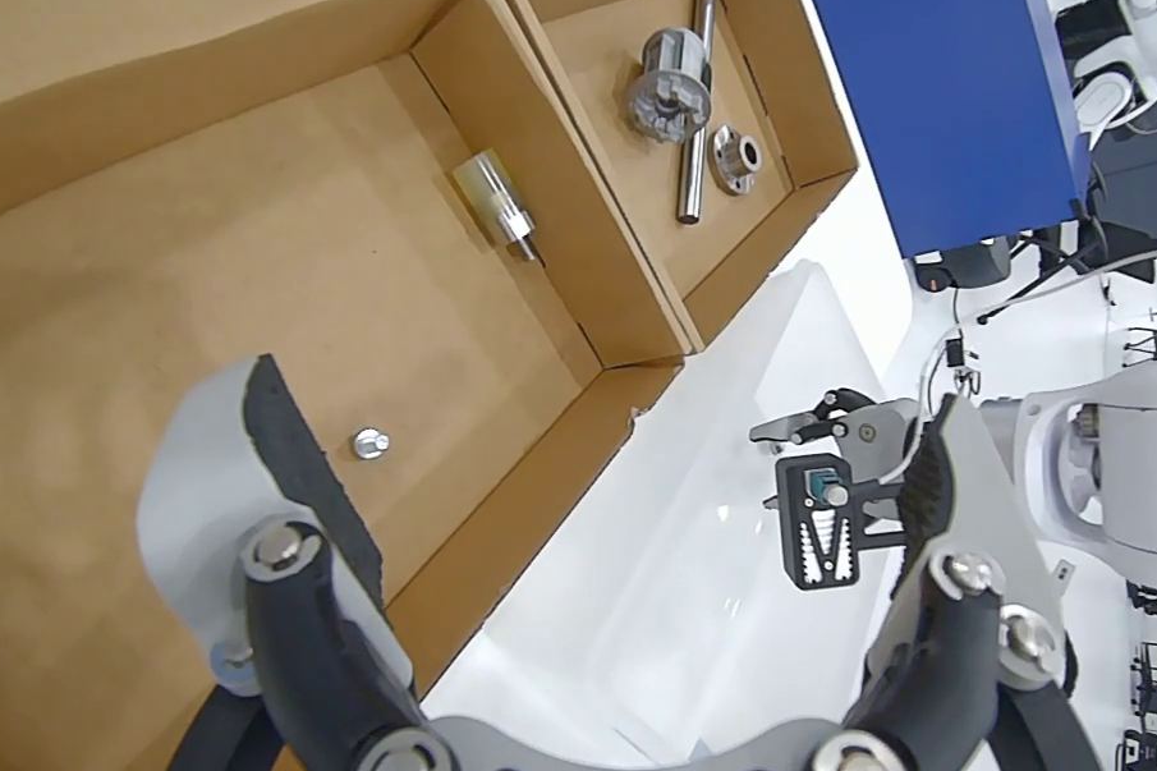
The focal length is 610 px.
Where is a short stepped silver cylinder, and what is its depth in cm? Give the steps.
Position in the image: (497, 197)
Opposite edges: (469, 159), (528, 259)
Size in the image = sqrt((528 - 469)**2 + (259 - 159)**2) = 116 px
Actual size ~ 5.9 cm
Depth = focal length * actual size / size in the image = 610 * 5.9 / 116 = 31.0 cm
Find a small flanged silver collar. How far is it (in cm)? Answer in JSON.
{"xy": [735, 157], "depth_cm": 49.1}
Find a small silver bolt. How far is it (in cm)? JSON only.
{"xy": [367, 444], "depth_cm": 25.8}
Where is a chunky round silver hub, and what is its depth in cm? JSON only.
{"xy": [664, 86], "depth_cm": 39.4}
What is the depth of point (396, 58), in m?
0.30
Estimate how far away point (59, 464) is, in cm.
19.2
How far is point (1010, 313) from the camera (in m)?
3.38
